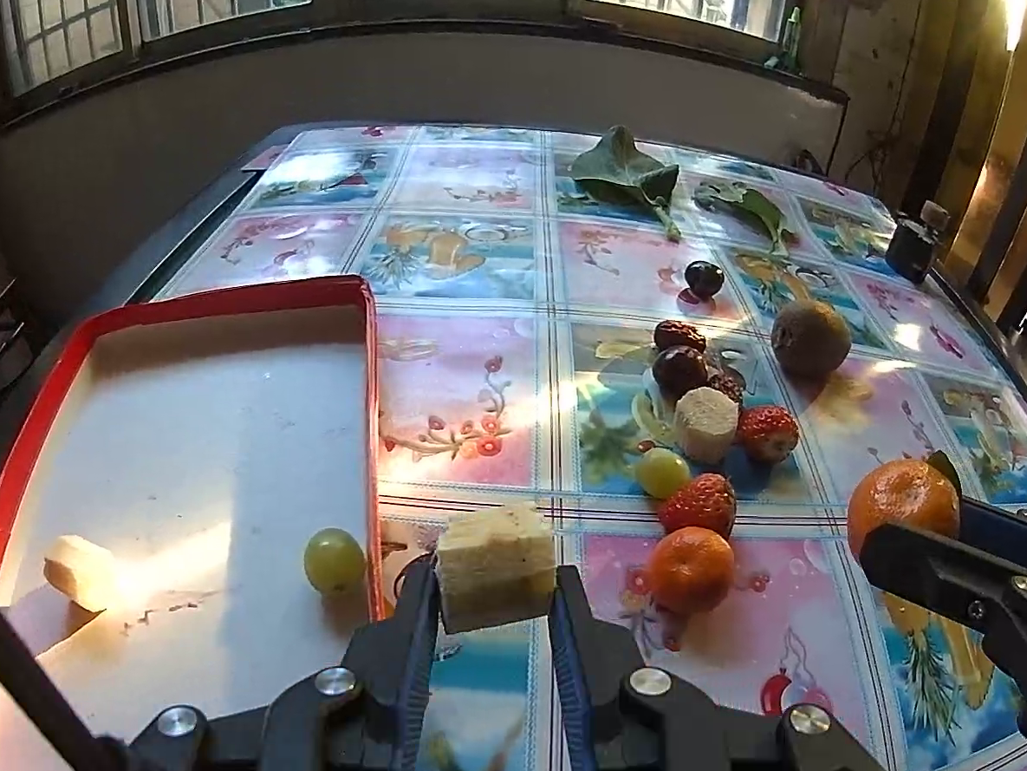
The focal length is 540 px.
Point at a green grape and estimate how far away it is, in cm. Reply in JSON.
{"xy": [664, 468], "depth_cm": 22.2}
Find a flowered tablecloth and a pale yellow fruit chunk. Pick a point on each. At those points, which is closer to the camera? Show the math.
Flowered tablecloth: pixel (464, 412), depth ≈ 26.3 cm
Pale yellow fruit chunk: pixel (495, 568), depth ≈ 11.3 cm
Depths: 11.3 < 26.3
Closer to the camera: pale yellow fruit chunk
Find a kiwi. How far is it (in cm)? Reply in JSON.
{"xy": [811, 338], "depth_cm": 27.3}
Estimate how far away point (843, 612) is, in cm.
19.2
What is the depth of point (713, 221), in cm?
44.4
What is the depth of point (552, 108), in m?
1.096
